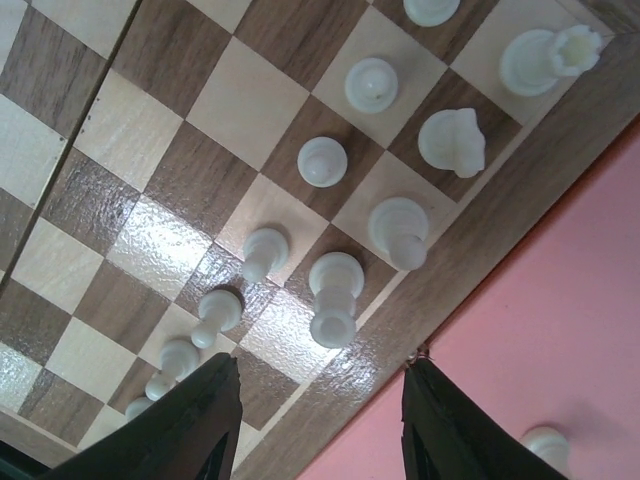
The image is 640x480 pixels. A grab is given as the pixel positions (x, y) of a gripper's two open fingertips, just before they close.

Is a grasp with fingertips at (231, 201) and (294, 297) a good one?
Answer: No

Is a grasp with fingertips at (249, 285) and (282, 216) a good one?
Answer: Yes

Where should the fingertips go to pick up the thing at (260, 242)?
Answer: [[245, 285], [287, 215]]

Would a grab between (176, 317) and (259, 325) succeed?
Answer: Yes

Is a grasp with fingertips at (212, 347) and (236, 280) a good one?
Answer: Yes

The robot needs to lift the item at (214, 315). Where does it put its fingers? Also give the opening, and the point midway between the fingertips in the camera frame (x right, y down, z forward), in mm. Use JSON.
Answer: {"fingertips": [[179, 285], [262, 337]], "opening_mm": 35, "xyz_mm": [-36, 26, 142]}

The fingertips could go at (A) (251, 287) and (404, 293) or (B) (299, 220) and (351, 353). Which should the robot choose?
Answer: B

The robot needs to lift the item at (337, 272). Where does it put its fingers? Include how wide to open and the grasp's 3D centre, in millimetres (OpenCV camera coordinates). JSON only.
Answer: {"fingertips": [[296, 291], [375, 287]], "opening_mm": 27, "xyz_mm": [5, 17, 132]}

